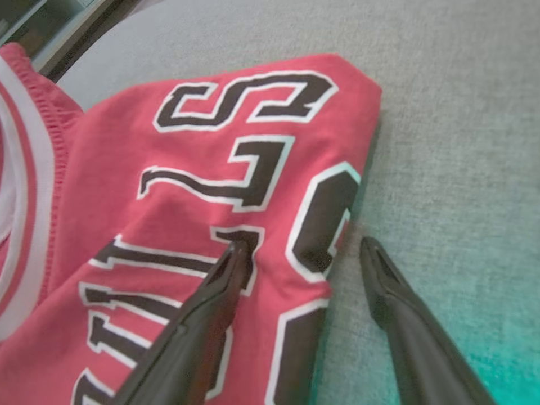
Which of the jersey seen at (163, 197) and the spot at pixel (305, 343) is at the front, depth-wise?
Looks like the spot at pixel (305, 343).
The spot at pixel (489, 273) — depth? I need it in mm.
Somewhere near 73 mm.
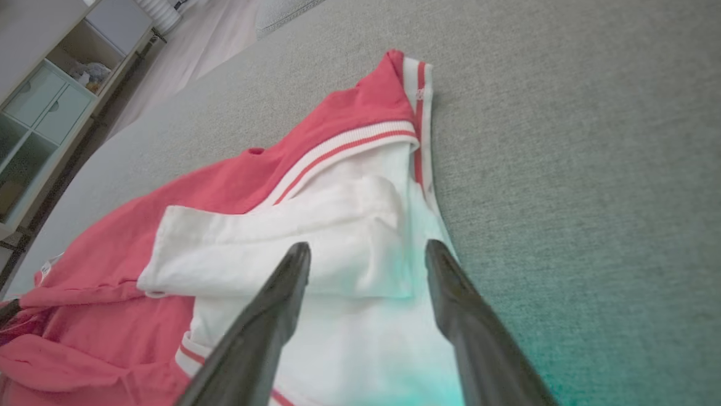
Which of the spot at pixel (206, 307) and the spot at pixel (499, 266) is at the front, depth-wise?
Looks like the spot at pixel (499, 266).
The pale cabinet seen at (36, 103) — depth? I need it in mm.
Somewhere near 1634 mm.
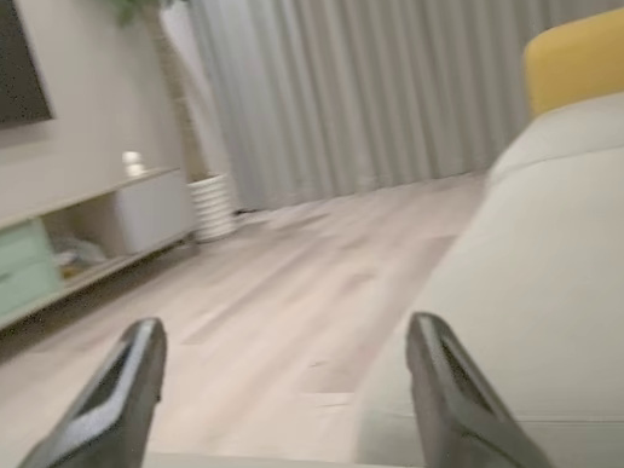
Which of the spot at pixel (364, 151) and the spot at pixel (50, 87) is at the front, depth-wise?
Looks like the spot at pixel (50, 87).
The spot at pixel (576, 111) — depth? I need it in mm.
Somewhere near 2264 mm.
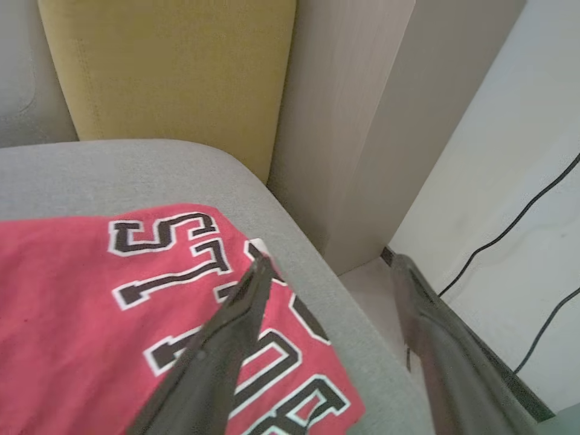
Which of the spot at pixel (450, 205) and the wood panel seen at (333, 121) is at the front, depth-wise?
Looks like the wood panel seen at (333, 121).
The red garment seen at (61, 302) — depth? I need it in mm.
Somewhere near 197 mm.
